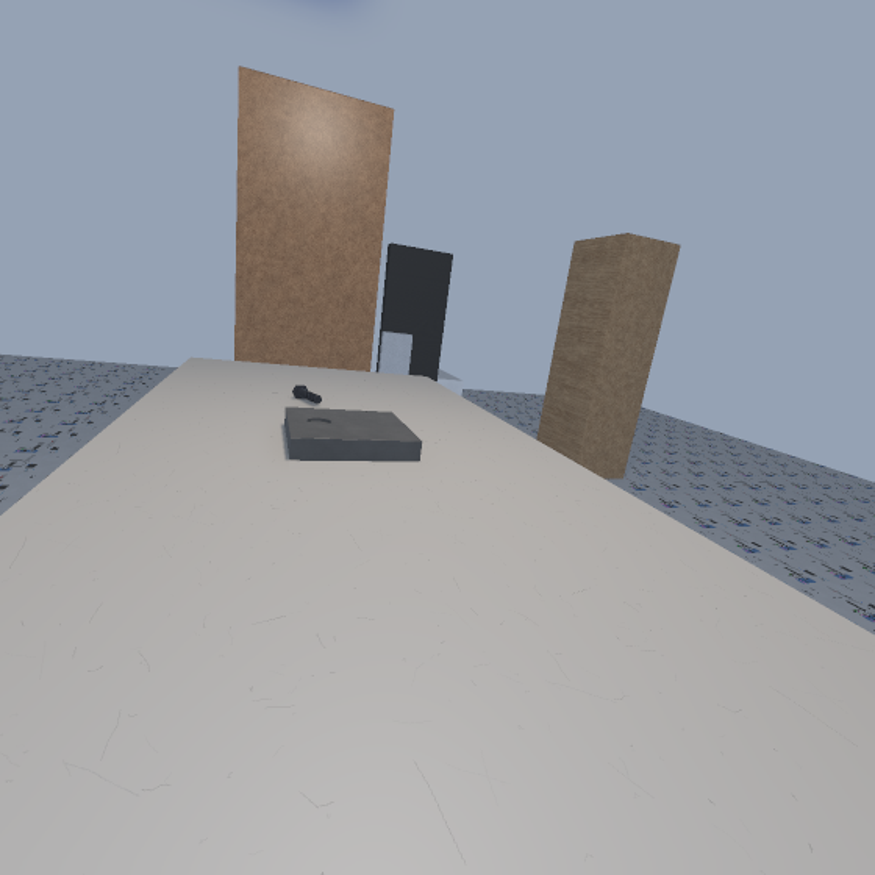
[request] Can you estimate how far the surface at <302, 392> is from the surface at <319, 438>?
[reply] Roughly 399 mm.
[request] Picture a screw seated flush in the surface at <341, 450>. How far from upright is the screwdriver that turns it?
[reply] Roughly 90 degrees.
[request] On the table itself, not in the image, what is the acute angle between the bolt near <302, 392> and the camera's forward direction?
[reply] Roughly 45 degrees.
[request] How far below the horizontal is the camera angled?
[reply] Roughly 15 degrees.
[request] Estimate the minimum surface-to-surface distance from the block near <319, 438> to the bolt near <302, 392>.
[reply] Roughly 158 mm.
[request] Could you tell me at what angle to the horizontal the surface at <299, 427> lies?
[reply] Roughly 0 degrees.
